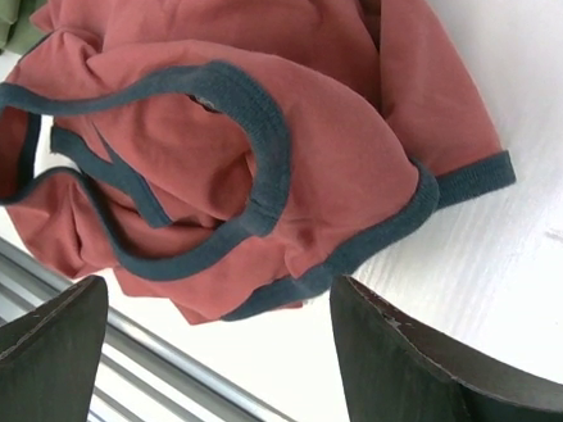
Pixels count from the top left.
Range to point [346, 193]? Point [346, 193] has a depth from the camera of 0.206 metres.
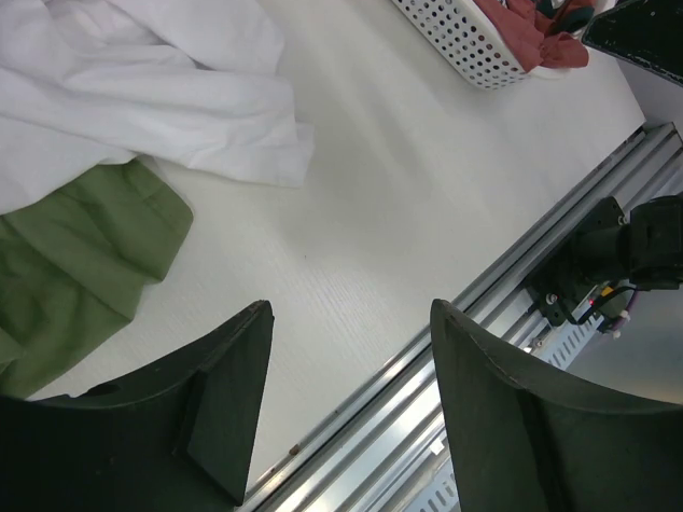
Range to point [169, 292]? Point [169, 292] has a depth from the camera of 0.329 metres.
